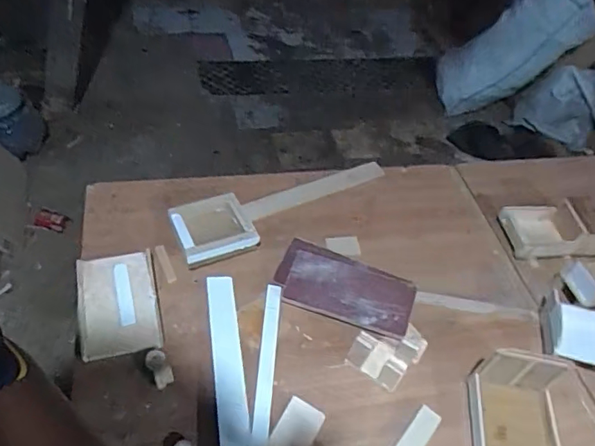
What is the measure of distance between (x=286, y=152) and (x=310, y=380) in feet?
4.580

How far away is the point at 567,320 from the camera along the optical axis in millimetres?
823

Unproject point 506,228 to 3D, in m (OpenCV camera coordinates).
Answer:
(0.411, 0.011, 1.003)

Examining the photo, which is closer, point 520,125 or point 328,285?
point 328,285

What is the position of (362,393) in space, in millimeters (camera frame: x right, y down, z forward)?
(98, 258, 774)

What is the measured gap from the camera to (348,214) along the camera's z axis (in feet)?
3.341

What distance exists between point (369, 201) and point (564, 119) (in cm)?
171.6

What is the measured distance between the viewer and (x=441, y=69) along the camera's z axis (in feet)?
7.624

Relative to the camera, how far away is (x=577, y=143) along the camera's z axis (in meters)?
2.249

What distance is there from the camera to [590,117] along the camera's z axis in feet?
7.639

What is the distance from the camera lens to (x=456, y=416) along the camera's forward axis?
2.512 feet

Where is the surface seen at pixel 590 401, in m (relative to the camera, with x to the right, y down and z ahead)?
(0.466, 0.284, 0.808)

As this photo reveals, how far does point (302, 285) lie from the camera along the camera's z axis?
0.843 metres

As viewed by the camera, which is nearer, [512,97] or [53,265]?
[53,265]

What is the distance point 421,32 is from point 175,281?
2.312 meters

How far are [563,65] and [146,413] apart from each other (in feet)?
7.812

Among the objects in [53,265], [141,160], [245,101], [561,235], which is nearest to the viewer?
[561,235]

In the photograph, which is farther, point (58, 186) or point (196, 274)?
point (58, 186)

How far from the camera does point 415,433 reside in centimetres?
73.9

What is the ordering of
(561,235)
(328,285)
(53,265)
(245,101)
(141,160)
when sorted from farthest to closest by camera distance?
(245,101) > (141,160) > (53,265) > (561,235) > (328,285)

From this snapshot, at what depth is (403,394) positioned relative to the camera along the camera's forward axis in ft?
2.584

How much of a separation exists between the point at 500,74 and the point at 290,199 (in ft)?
5.507

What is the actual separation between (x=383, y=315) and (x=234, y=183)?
1.291 ft
